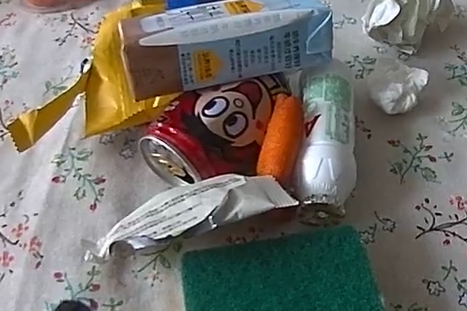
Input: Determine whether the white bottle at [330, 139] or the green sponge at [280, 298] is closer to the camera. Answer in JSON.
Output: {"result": "green sponge"}
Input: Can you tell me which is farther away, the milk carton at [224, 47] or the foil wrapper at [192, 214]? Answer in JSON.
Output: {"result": "milk carton"}
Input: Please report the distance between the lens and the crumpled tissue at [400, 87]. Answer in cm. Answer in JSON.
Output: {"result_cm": 32.1}
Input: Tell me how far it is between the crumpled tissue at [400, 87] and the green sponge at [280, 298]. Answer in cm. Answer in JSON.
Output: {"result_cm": 17.4}
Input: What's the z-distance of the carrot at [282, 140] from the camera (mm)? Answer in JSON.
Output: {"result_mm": 260}
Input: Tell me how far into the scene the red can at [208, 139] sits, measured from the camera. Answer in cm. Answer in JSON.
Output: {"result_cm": 25.6}
